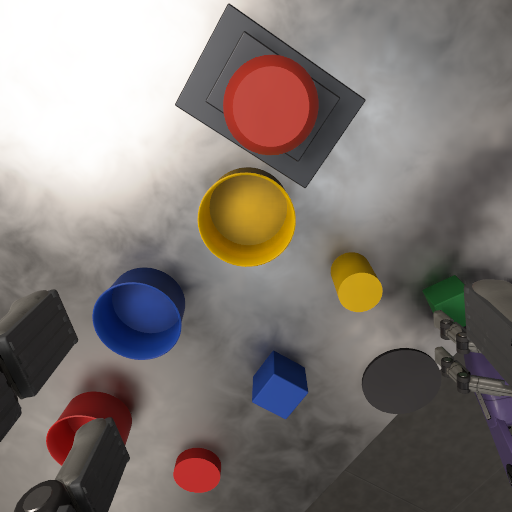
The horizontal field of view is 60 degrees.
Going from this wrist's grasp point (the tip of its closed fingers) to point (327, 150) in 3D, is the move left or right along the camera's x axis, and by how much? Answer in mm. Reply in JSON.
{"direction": "right", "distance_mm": 77}

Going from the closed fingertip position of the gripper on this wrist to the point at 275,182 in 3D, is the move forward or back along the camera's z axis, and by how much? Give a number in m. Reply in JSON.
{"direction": "forward", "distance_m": 0.364}

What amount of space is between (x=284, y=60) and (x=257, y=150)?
8.3cm

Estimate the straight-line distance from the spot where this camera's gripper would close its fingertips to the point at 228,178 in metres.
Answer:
0.39

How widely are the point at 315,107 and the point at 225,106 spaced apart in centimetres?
8.4

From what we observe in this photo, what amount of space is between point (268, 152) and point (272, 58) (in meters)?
0.08

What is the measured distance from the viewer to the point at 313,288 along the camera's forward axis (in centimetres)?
63.3

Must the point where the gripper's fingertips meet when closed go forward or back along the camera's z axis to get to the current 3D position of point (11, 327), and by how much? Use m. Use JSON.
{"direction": "back", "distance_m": 0.029}

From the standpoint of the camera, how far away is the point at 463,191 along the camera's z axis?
57.6 centimetres

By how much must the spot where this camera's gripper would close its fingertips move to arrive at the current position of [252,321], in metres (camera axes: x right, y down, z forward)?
(-0.011, 0.067, 0.504)

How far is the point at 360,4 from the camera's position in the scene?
49.8 cm

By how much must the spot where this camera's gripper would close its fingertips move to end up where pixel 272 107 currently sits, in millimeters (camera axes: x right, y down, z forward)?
(9, -167, 250)

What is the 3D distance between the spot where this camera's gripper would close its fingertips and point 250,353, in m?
0.54

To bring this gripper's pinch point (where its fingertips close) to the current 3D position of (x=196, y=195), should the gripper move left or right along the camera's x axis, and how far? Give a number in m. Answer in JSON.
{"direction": "left", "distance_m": 0.085}

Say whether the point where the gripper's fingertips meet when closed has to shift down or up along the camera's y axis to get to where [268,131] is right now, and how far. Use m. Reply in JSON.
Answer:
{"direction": "up", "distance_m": 0.147}

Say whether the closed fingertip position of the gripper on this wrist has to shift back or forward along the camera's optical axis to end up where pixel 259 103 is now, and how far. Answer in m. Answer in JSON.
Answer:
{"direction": "forward", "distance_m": 0.249}

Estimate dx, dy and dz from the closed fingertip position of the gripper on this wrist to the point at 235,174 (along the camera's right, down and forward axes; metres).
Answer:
(-0.030, -0.126, 0.361)

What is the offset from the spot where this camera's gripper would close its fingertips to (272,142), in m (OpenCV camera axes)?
(0.010, -0.138, 0.262)

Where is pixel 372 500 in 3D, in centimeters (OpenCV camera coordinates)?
(52.5, 110.2, 197.7)

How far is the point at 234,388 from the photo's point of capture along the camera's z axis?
0.70 m
